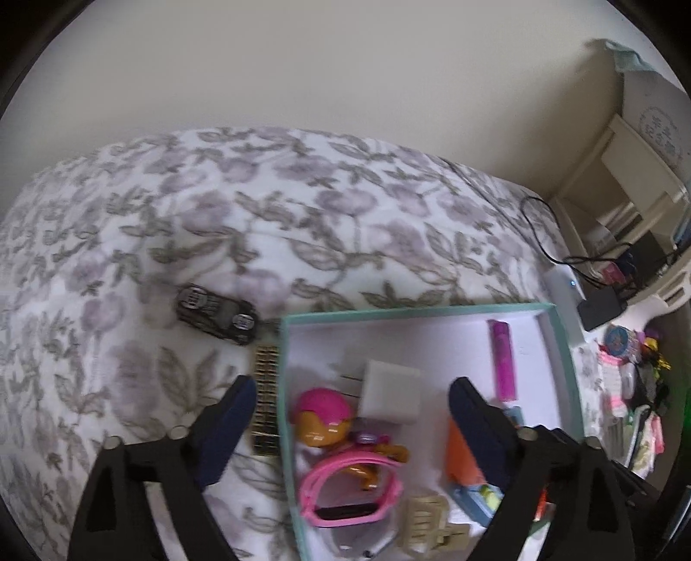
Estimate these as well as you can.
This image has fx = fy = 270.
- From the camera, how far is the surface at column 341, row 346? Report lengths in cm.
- 20.7 cm.
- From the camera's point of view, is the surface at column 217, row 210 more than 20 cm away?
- yes
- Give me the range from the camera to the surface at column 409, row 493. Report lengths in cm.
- I'd say 16.4 cm.
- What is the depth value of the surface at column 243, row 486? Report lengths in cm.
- Roughly 14.9 cm.
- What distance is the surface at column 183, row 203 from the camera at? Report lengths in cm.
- About 24.1 cm.
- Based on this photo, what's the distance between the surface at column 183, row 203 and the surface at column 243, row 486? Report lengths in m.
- 0.285 m
